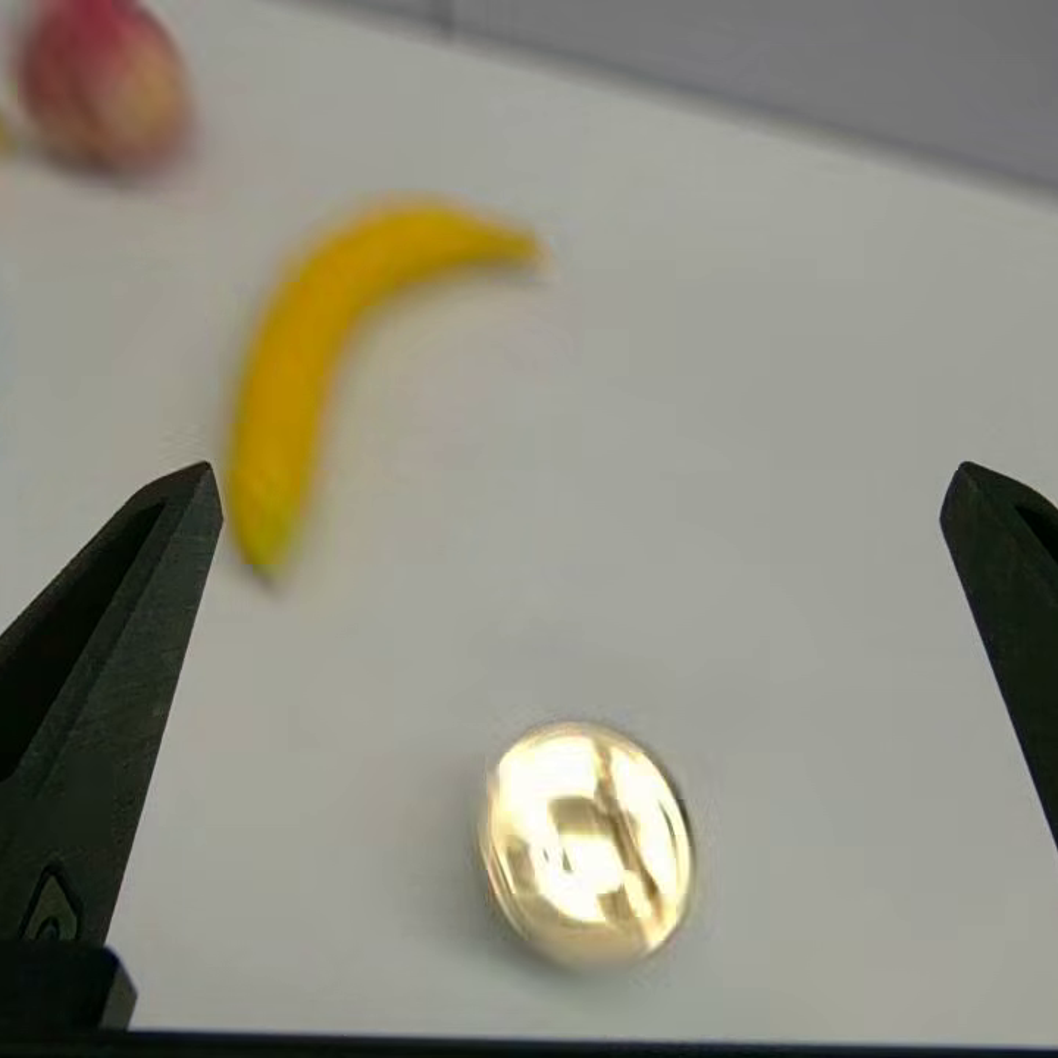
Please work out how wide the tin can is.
approximately 6.5 centimeters
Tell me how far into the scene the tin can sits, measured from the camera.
approximately 28.7 centimeters
